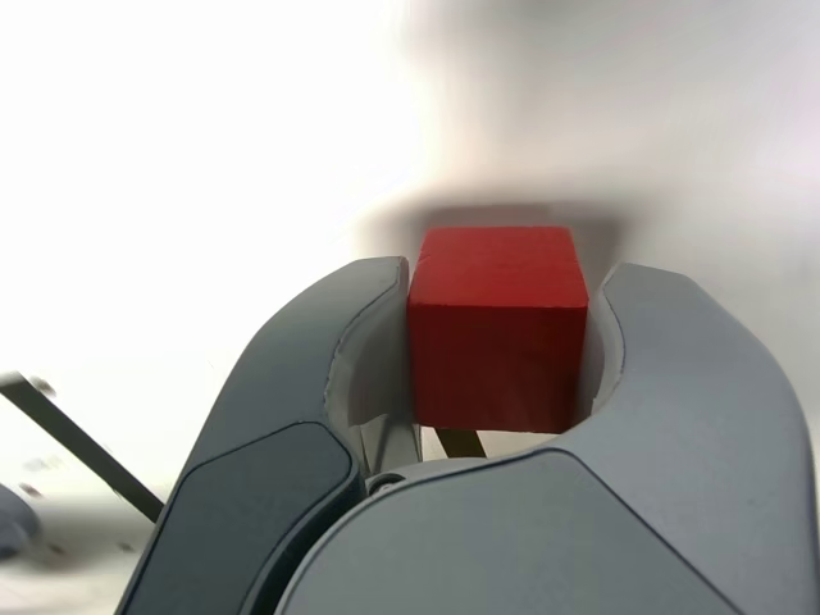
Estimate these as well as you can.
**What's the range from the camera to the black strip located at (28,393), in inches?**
Roughly 9.3 in.

